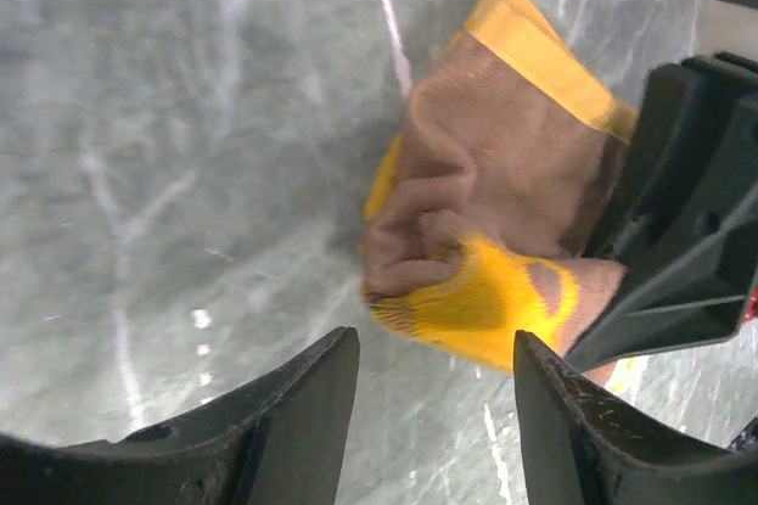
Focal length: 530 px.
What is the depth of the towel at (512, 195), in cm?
19.0
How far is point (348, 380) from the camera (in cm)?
13.2
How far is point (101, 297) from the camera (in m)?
0.15
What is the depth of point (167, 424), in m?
0.08
